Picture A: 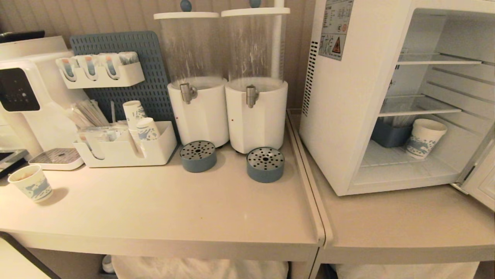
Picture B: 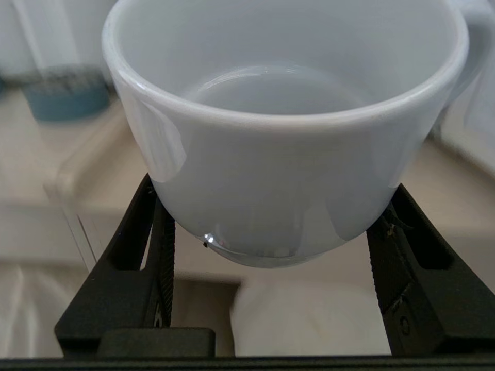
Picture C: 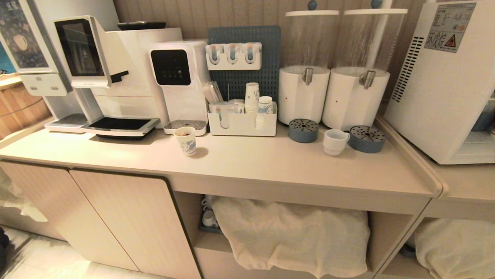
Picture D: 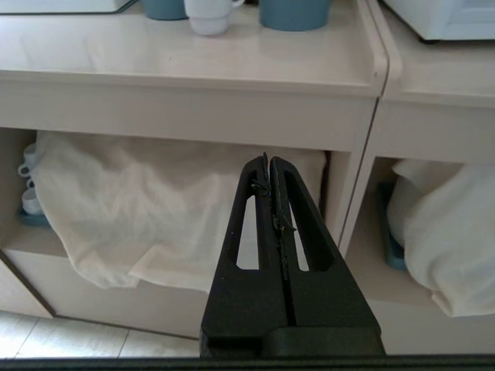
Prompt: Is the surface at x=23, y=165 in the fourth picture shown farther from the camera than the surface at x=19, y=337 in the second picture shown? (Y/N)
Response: Y

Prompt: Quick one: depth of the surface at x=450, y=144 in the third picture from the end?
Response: ~39.8 centimeters

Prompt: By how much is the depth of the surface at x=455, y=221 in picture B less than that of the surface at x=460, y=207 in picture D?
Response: 31.9 centimeters

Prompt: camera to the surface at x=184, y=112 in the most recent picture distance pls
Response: ~46.3 centimeters

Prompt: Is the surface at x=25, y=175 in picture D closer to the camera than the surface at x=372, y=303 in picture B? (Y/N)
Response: N

